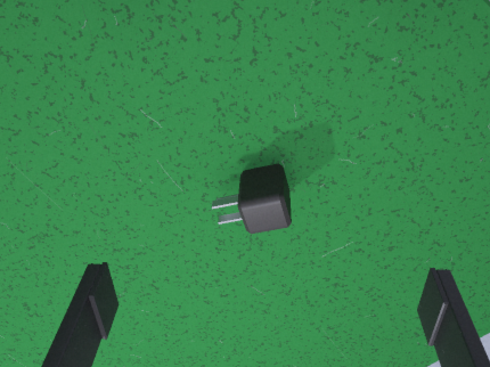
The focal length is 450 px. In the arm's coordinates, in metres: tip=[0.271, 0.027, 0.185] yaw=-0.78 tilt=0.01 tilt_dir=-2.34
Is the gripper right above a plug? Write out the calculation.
Plug: pixel (260, 200)
Where the gripper would land: (269, 97)
Gap right in the image: about -0.004 m
Gap up in the image: about -0.047 m
Image right, in the arm's axes = (cos(yaw), sin(yaw)) = (cos(-0.78), sin(-0.78)) = (0.711, -0.703)
Image up, in the arm's axes = (-sin(yaw), cos(yaw)) = (0.703, 0.711)
Move = gap right * image right + gap up * image up = -0.004 * (0.711, -0.703) + (-0.047) * (0.703, 0.711) = (-0.036, -0.031) m
Target = tip + move = (0.271, 0.027) + (-0.036, -0.031) = (0.235, -0.004) m
Length of the move = sqrt((-0.036)^2 + (-0.031)^2) = 0.048 m
Lined up (within 0.02 m)? 0.048 >= 0.02, so no
